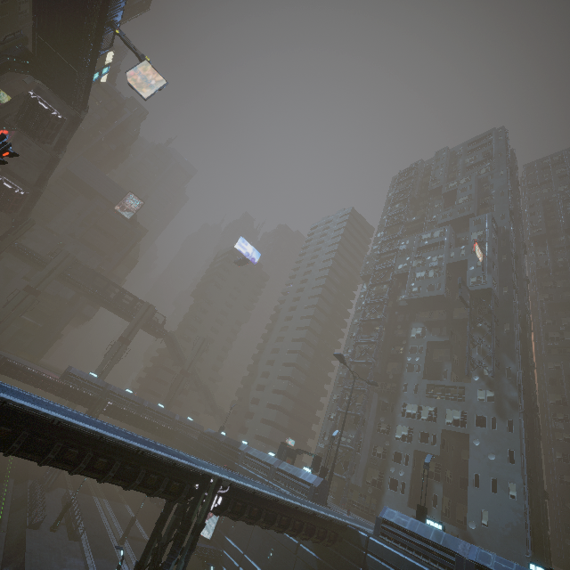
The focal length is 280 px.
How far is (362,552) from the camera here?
66.9 feet

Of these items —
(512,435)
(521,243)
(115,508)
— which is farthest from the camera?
(521,243)

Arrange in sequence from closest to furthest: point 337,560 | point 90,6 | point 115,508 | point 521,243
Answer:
1. point 337,560
2. point 90,6
3. point 115,508
4. point 521,243

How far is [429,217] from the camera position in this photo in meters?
58.8

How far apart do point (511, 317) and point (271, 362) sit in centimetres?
4668

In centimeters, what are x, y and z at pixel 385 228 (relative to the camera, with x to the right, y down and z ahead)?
(2204, -1244, 6269)

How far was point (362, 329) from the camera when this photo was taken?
52.9 meters

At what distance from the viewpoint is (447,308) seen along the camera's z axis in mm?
43562

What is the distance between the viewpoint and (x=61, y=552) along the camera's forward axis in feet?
86.9

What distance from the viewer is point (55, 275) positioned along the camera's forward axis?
4938 cm

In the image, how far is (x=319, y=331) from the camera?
6650 cm

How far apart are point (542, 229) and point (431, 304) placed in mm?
44552

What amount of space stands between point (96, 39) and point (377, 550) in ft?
159

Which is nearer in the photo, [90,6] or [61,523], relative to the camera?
[90,6]

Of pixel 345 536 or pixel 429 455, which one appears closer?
pixel 345 536

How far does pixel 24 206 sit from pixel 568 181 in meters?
113

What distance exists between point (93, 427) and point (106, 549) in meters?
29.3

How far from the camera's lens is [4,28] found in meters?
35.7

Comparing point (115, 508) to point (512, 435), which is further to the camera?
point (115, 508)

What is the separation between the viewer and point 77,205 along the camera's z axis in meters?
68.3

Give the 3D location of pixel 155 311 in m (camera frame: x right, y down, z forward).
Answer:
(-27.75, 5.63, 61.03)

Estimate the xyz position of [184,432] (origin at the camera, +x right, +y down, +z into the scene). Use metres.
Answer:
(-17.23, 25.34, 49.00)

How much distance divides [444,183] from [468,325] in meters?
37.3
